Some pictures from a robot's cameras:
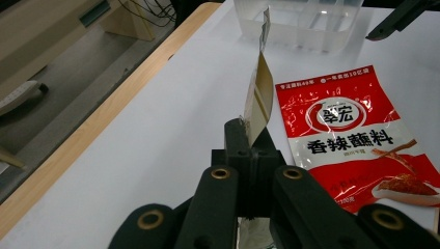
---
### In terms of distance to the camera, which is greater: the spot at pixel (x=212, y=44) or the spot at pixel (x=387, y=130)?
I'd go with the spot at pixel (x=212, y=44).

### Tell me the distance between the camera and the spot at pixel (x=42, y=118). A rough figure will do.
144 cm, roughly.

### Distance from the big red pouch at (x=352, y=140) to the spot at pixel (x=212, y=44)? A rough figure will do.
35 cm

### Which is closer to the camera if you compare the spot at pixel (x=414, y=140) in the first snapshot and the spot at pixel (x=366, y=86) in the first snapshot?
The spot at pixel (x=414, y=140) in the first snapshot is nearer.

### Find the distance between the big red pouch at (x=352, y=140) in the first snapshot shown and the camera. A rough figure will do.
Depth: 31 cm.

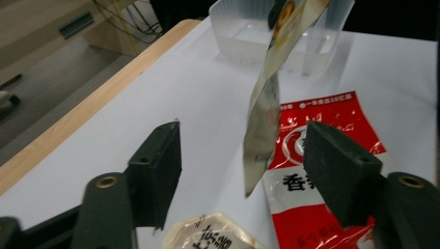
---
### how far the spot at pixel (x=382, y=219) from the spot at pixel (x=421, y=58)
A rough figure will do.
I get 46 cm.

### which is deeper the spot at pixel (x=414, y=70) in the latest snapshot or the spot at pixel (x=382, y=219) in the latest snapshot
the spot at pixel (x=414, y=70) in the latest snapshot

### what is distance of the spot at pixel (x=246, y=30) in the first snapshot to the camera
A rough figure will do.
Maybe 48 cm.

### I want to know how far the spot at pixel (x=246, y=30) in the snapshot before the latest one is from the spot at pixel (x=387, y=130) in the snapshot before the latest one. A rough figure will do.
roughly 33 cm

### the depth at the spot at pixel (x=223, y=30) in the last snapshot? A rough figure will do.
Depth: 48 cm.

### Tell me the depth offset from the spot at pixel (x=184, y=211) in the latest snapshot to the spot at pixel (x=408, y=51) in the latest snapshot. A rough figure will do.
Just about 13 cm.

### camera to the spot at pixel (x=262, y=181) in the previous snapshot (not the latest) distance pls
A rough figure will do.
I'd estimate 8 cm.

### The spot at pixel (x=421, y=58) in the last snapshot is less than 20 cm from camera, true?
No

